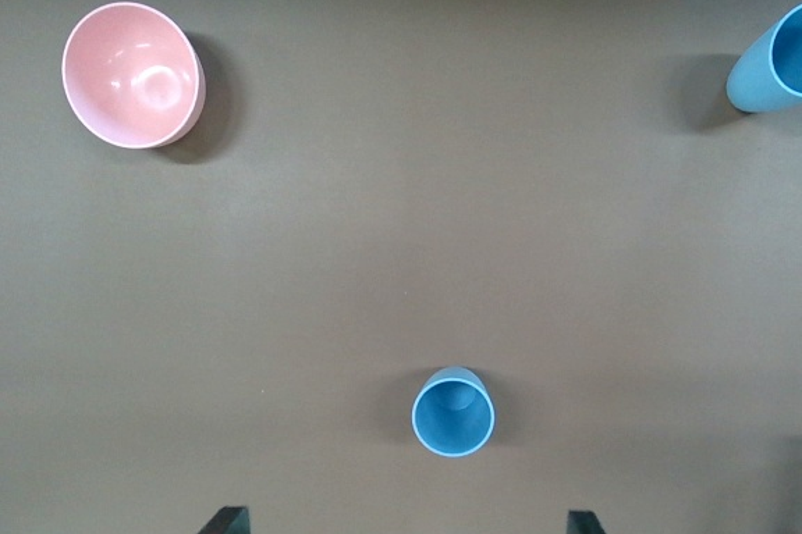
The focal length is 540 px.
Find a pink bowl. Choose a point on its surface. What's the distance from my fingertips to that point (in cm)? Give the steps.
Where the fingertips would meet: pixel (413, 523), depth ~ 16.4 cm
Pink bowl: pixel (131, 68), depth ~ 55.2 cm
Ahead = object depth - fingertip depth = 55.2 - 16.4 = 38.8 cm
Right of the fingertips ~ -31.8 cm
Down from the fingertips ~ -32.8 cm
Distance = sqrt(ahead**2 + right**2 + down**2) = sqrt(38.8**2 + (-31.8)**2 + (-32.8)**2) = 59.9 cm
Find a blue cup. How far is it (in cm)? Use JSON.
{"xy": [453, 412], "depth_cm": 60.3}
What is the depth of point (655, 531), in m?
0.636
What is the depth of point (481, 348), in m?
0.607
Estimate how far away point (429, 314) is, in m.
0.603
